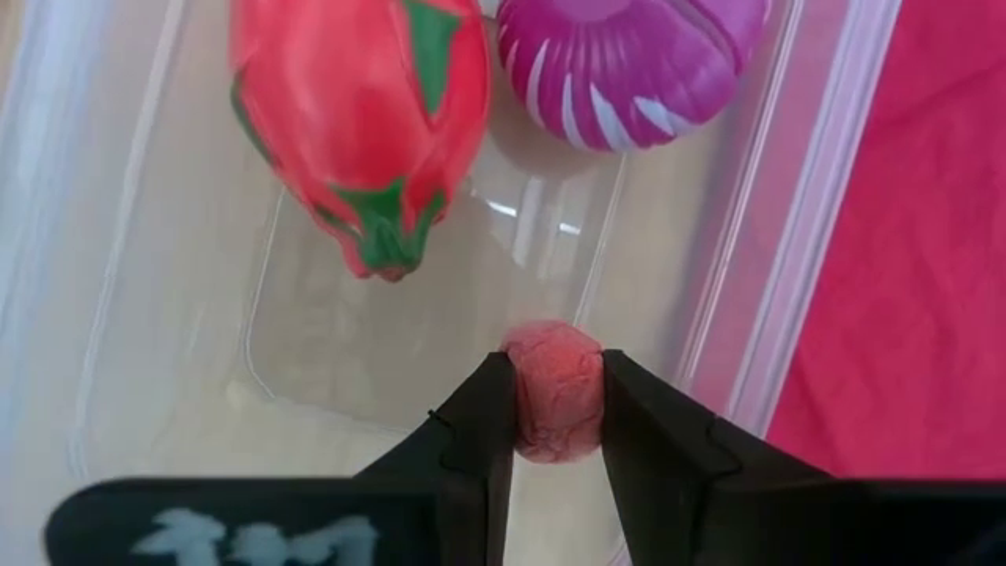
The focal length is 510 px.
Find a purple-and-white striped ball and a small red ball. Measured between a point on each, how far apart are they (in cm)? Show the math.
Purple-and-white striped ball: at (631, 63), depth ≈ 9.0 cm
Small red ball: at (554, 392), depth ≈ 9.4 cm
Difference across the image ≈ 6.1 cm
Depth difference = 9.4 - 9.0 = 0.4 cm
Distance = sqrt(difference across the image^2 + depth difference^2) = sqrt(6.1^2 + 0.4^2) = 6.1 cm
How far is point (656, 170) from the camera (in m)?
0.137
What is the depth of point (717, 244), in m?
0.140
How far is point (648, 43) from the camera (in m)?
0.089
